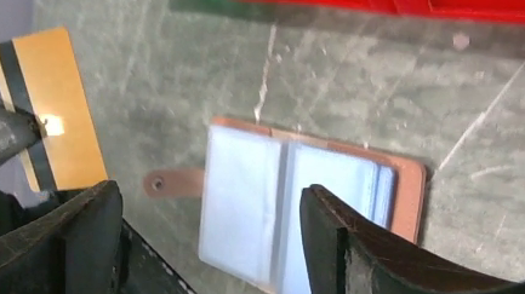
1. which direction does the holder at (338, 176) need to be dragged to reach the gold card, right or left?
left
2. Compared with the gold card, is the holder at (338, 176) down or up in the picture?
down
